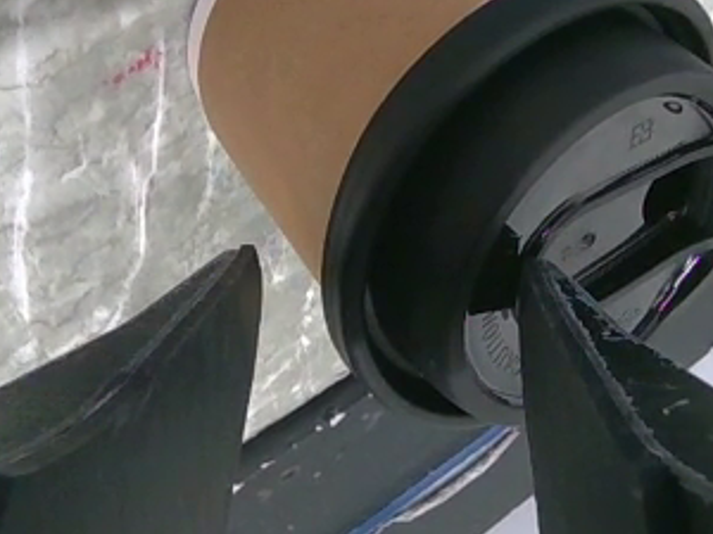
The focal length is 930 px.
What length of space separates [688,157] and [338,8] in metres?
0.065

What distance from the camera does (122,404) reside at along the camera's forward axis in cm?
9.0

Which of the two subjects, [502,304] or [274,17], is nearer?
[502,304]

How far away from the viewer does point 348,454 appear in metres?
0.323

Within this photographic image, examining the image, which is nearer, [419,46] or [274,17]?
[419,46]

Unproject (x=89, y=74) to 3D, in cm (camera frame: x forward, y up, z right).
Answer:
(20.4, 4.2, -5.8)

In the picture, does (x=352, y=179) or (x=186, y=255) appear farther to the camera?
(x=186, y=255)

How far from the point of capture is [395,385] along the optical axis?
0.157m

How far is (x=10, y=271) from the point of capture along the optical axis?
0.723ft

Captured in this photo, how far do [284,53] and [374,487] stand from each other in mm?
207

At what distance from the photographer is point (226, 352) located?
128 mm

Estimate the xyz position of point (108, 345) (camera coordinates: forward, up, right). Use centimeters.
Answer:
(10.7, -0.8, -2.7)

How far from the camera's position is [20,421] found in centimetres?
8.5

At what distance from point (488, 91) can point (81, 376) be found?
7.1 cm

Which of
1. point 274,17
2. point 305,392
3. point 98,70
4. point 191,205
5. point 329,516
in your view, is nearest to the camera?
point 274,17

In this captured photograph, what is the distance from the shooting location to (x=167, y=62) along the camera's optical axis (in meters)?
0.212

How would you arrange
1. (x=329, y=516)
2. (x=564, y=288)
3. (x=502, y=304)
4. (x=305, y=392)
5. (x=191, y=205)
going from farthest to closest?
1. (x=329, y=516)
2. (x=305, y=392)
3. (x=191, y=205)
4. (x=502, y=304)
5. (x=564, y=288)

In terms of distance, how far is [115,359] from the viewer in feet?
0.335

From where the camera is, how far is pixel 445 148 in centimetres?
13.6

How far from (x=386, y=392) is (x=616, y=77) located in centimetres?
6.3

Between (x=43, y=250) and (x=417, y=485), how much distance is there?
18.2cm

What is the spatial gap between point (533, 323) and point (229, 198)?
13.1cm

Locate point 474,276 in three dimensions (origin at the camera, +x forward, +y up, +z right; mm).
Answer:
(137, -1, 17)
